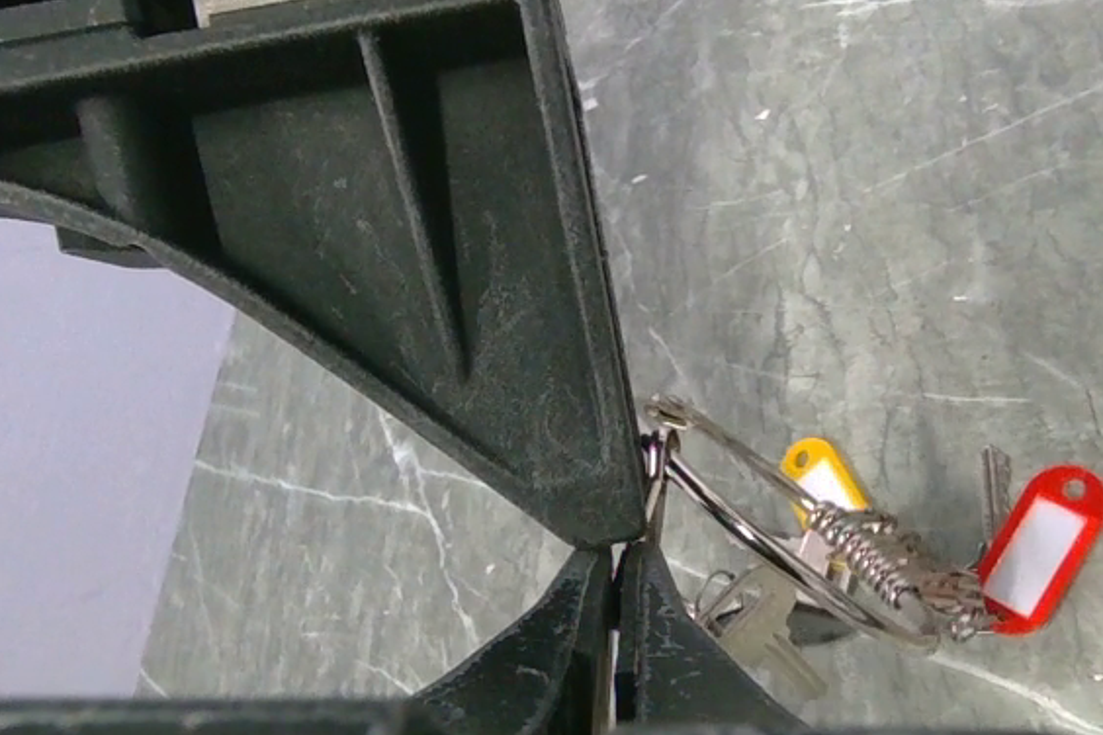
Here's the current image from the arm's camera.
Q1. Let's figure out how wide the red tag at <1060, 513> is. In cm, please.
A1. 2.1

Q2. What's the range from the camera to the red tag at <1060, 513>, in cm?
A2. 22.2

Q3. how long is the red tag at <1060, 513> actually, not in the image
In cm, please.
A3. 4.8

